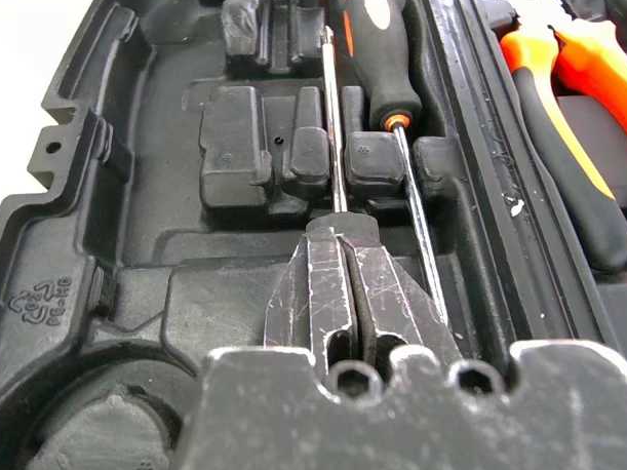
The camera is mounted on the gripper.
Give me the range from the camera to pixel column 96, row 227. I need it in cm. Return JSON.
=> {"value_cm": 12.3}
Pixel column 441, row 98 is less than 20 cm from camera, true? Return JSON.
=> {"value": true}
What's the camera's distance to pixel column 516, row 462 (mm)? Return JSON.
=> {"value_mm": 41}
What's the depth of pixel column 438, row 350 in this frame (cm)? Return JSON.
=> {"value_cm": 6.3}
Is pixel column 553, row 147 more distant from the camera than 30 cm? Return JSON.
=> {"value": false}
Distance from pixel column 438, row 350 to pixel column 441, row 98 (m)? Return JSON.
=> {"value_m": 0.107}
